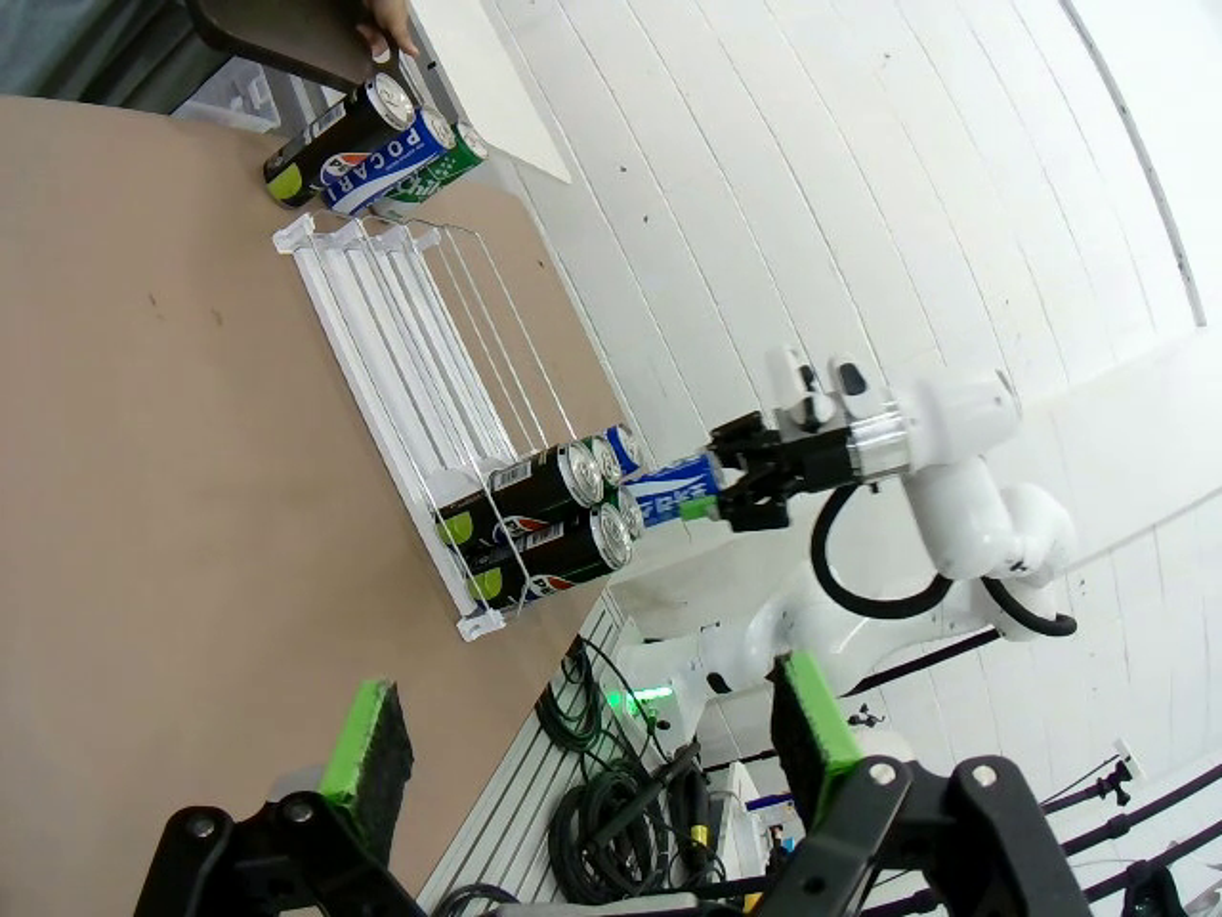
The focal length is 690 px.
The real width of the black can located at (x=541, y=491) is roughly 53 mm.
